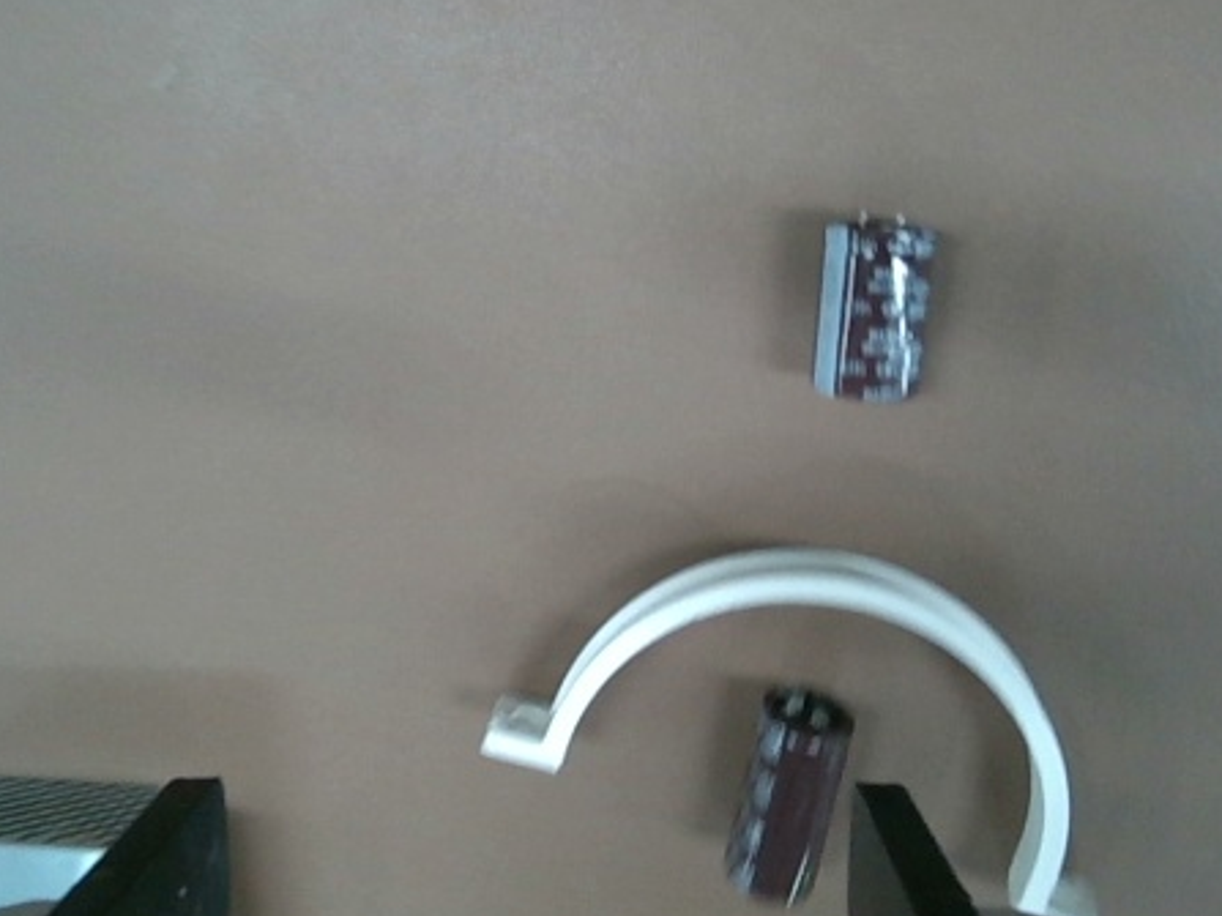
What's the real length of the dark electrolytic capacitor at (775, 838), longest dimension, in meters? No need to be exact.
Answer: 0.07 m
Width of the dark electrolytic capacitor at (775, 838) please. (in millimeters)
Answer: 27 mm
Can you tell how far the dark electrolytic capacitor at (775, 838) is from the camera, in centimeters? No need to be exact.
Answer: 33 cm
